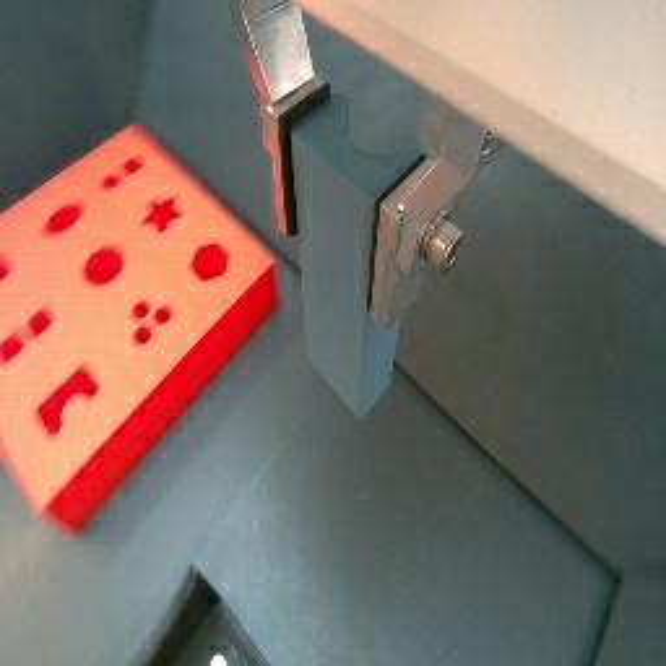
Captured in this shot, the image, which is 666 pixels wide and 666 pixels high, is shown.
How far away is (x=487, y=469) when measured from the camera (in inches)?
13.53

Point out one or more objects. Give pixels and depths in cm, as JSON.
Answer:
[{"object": "large bright red rectangular board", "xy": [110, 300], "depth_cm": 34.7}]

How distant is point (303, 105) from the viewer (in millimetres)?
127

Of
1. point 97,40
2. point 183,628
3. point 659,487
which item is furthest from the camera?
point 97,40

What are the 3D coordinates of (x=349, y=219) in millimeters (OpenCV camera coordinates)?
(7, -26, 123)

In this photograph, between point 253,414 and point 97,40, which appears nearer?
point 253,414

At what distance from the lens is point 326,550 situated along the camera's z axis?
0.313 metres

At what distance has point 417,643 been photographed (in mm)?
288

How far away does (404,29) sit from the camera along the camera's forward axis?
79 millimetres

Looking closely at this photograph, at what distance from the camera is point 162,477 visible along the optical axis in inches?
13.17

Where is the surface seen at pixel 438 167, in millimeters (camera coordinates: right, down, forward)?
(30, -33, 106)

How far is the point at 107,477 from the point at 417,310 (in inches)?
10.87

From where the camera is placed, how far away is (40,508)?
273mm

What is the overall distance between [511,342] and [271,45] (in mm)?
275

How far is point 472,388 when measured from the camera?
1.133ft

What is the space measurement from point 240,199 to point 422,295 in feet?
0.731

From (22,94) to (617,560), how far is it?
642mm
